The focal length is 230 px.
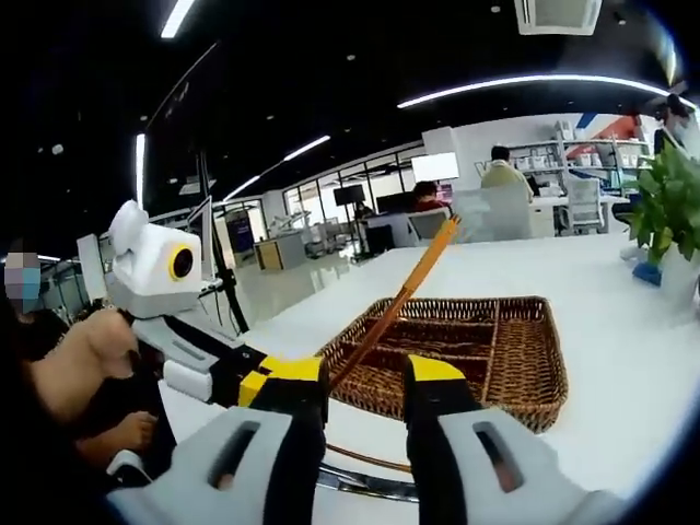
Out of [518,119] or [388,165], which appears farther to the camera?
[388,165]

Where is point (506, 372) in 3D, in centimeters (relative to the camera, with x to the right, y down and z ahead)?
(20.1, 16.3, 24.8)

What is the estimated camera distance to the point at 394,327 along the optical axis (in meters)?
0.412

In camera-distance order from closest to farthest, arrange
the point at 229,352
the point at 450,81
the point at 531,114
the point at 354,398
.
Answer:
the point at 229,352 → the point at 354,398 → the point at 450,81 → the point at 531,114

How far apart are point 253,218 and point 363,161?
10.282ft

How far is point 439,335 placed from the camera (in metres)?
0.365

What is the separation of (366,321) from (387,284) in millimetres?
307

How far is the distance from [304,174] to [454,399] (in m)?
5.891

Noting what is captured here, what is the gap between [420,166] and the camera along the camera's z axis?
2.800 metres

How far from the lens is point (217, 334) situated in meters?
0.151

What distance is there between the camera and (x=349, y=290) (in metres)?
0.752

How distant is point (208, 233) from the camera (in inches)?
21.83

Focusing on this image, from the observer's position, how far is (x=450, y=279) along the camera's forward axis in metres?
0.658

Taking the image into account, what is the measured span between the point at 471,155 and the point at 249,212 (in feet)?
17.740

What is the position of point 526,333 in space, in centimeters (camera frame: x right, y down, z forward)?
(28.1, 13.3, 31.0)

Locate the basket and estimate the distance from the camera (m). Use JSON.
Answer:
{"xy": [543, 366], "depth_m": 0.225}

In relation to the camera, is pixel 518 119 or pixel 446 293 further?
pixel 518 119

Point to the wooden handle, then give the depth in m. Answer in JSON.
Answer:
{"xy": [403, 298], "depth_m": 0.149}

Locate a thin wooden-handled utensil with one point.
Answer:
[369,458]

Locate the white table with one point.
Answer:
(623, 383)

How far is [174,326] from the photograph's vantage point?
12.4 centimetres
